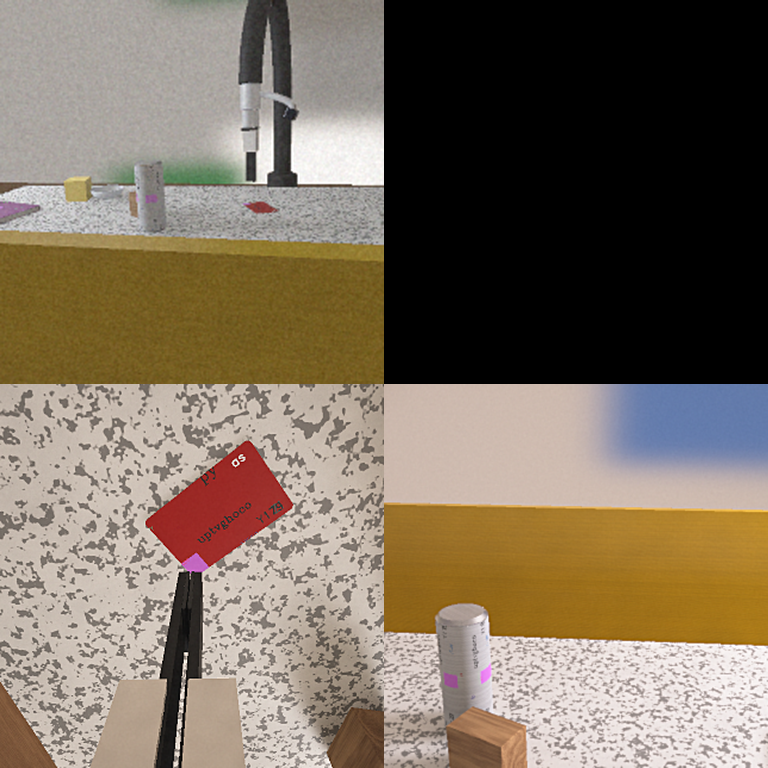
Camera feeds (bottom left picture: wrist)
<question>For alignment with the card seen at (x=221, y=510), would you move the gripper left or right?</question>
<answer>Right.</answer>
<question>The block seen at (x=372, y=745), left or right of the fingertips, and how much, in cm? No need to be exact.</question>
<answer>My estimate is 14 cm to the right.</answer>
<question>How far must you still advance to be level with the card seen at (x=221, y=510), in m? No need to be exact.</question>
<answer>0.06 m or so.</answer>
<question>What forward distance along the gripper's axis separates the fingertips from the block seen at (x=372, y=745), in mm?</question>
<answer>Roughly 22 mm ahead of the tips.</answer>
